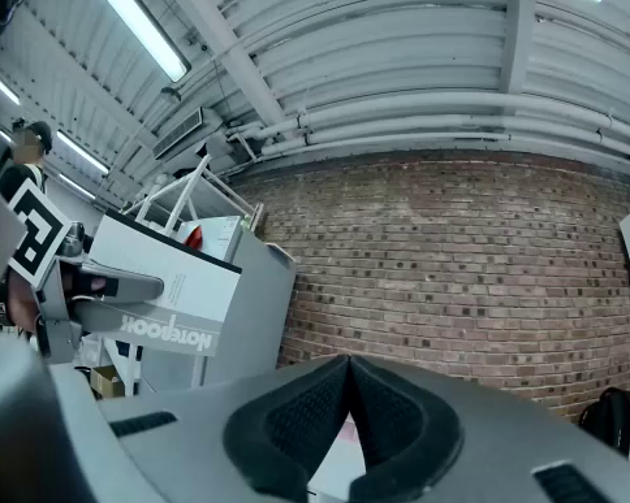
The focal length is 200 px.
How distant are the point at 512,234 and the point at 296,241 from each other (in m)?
1.41

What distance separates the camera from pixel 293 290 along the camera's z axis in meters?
1.27

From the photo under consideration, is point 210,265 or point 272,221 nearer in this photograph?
point 210,265

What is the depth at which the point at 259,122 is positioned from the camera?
1621mm

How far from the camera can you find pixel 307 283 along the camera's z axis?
124.4 centimetres

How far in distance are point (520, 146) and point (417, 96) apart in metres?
0.93

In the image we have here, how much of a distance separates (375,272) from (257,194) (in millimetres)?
1398

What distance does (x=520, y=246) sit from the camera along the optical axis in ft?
2.43

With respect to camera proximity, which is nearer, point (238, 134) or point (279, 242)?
point (279, 242)

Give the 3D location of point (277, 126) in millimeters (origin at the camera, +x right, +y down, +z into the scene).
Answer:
(-319, -985, 1428)

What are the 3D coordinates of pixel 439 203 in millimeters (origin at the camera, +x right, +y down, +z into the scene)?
(776, -314, 1067)

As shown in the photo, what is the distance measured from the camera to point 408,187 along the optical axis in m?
1.21

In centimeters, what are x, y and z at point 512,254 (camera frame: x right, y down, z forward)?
(107.1, 0.8, 75.3)

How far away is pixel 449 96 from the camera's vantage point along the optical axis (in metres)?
0.85

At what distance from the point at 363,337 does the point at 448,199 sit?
3.273 feet

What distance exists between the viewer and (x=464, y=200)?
99.8cm

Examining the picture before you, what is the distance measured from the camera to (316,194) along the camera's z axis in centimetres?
153.4

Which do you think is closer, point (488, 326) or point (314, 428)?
point (314, 428)

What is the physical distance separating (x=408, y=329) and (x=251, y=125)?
2034mm

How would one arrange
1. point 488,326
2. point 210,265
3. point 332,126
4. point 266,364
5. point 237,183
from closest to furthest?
point 210,265
point 488,326
point 266,364
point 332,126
point 237,183

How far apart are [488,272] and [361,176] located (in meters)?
1.10

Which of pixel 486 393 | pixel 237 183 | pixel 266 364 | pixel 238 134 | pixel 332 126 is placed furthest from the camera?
pixel 237 183

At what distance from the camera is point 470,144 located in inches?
44.38
